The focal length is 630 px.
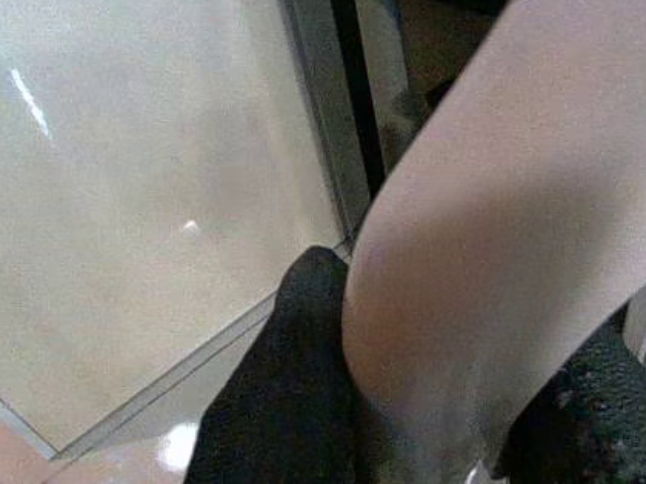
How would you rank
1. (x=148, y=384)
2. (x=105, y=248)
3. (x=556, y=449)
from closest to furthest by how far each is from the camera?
(x=556, y=449)
(x=105, y=248)
(x=148, y=384)

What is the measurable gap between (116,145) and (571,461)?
0.735 m

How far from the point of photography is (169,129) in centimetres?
76.3

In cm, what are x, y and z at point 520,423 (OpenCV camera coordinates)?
(2.2, 2.0, 6.7)

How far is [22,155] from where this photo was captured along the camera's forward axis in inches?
26.72

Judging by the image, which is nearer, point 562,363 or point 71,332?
point 562,363

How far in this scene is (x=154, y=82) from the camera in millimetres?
723

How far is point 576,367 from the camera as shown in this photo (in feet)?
0.195

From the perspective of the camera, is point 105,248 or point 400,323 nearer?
point 400,323

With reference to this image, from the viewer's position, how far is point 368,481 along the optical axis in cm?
8.1

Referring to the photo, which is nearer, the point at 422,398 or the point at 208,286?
the point at 422,398

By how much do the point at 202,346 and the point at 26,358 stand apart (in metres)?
0.242

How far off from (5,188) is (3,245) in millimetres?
69

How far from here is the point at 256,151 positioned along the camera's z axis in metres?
0.848

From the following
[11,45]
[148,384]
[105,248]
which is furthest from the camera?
[148,384]

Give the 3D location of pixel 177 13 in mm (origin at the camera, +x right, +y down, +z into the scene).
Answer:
(-162, -258, 702)

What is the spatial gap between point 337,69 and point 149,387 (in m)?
0.530

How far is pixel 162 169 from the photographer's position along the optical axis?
780mm

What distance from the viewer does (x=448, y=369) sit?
62 millimetres

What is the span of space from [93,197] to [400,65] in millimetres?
466

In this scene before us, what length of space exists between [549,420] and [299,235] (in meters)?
0.907

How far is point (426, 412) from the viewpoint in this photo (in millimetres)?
66

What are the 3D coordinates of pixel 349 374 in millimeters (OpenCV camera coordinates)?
(3, 14, 67)
